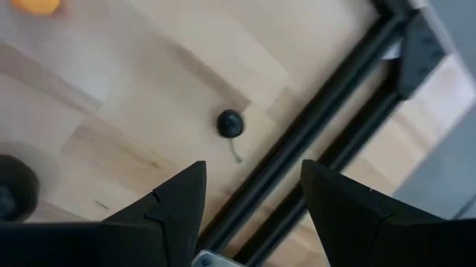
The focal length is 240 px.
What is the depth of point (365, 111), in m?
0.254
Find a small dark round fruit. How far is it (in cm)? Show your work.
Location: (230, 123)
Opposite edges: (223, 111), (236, 136)
Span in the image = sqrt((236 - 223)^2 + (136 - 111)^2) = 28 px
Physical span: about 2.5 cm
Distance = focal length * physical span / span in the image = 240 * 2.5 / 28 = 21.4 cm
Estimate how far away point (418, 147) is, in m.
0.302
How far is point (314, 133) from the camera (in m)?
0.229
